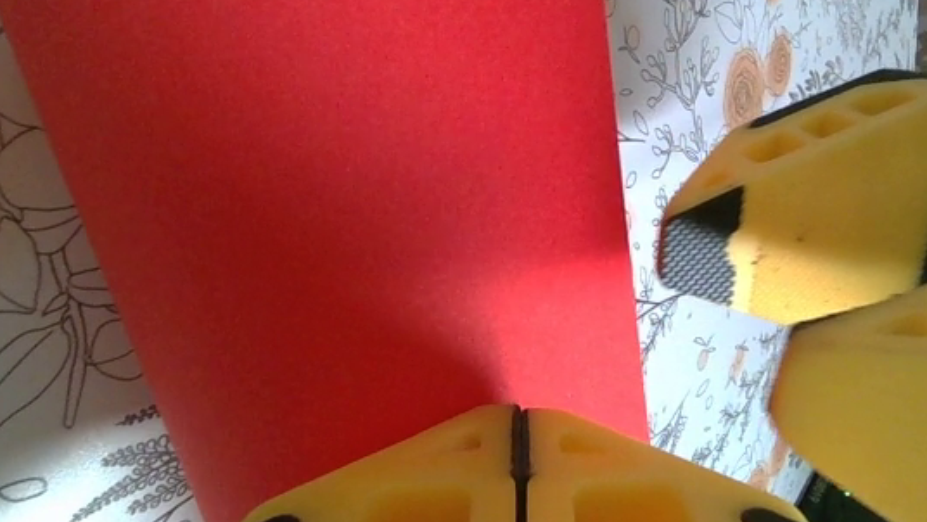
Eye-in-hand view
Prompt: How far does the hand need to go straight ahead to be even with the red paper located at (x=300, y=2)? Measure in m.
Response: 0.021

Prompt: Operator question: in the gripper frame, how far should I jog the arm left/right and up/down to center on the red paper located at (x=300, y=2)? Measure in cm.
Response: left by 2.9 / up by 5.6

